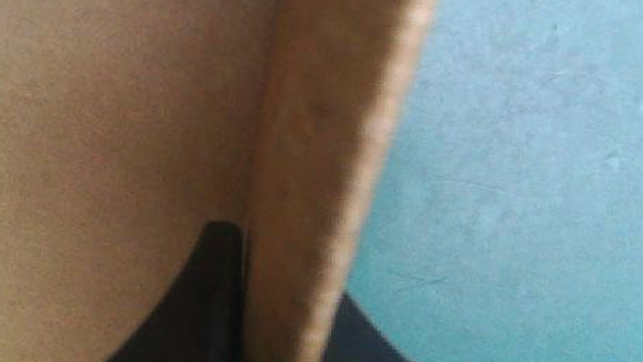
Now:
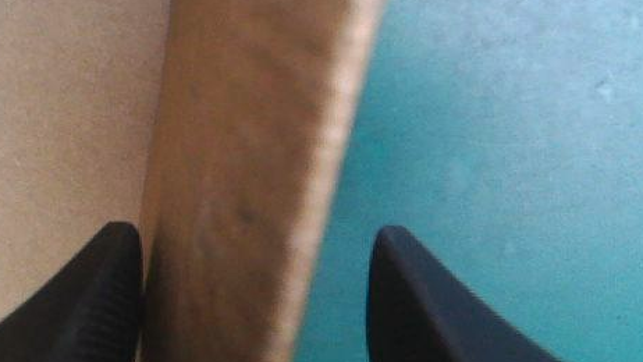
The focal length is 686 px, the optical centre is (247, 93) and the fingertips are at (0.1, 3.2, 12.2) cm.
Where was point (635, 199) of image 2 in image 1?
[629, 259]
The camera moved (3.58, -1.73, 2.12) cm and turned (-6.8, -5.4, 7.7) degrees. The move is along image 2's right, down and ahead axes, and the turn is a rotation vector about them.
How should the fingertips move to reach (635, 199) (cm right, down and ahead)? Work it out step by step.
Same point in image 1: (629, 259)
Lens distortion: small
With the camera's turn undone = (629, 259) rotated by (6.8, 5.4, -7.7) degrees = (725, 124)
Disparity in x = 725 - 635 = 90 px
Pixels from centre = 725 - 247 = 478 px
Depth = (focal length * move right - pixels from centre * move ahead) / disparity = (686 * 3.58 - 478 * 2.12) / 90 = (2455.88 - 1013.36) / 90 = 1442.52 / 90 = 16.0 cm
Right of the camera = (x - centre x) * depth / focal length = (635 - 247) * 16.0 / 686 = 9.0 cm
Down from the camera = (y - centre y) * depth / focal length = (199 - 93) * 16.0 / 686 = 2.5 cm
From the fingertips = (right, down, depth) - fingertips = (9.0, 2.5, 16.0) - (0.1, 3.2, 12.2) = (8.9, -0.7, 3.8) cm
Between the fingers? no
